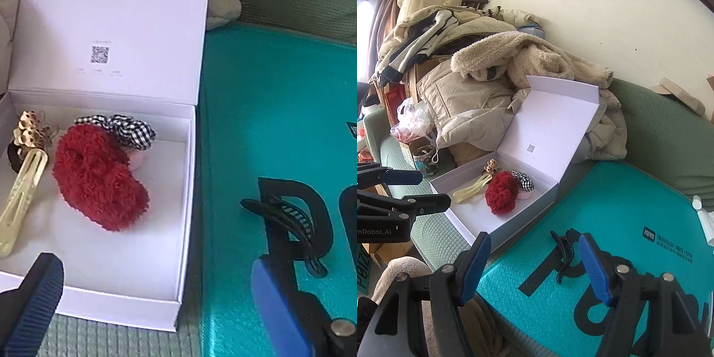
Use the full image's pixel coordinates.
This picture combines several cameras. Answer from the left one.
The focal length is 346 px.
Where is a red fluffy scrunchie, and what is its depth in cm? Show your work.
Pixel: (101, 183)
Edge pixels: (63, 196), (129, 162)
Apparent size = sqrt((129 - 63)^2 + (196 - 162)^2) = 74 px
True size: about 6.7 cm
Depth = focal length * true size / apparent size = 346 * 6.7 / 74 = 31.3 cm
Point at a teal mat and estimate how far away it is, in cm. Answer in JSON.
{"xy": [303, 93], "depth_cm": 49.5}
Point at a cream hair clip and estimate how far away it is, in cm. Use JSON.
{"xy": [17, 206], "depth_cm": 31.0}
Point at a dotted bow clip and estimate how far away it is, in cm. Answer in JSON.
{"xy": [28, 133], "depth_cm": 32.3}
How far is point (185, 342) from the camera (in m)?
0.250
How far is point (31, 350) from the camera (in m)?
0.079
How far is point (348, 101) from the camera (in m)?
0.495
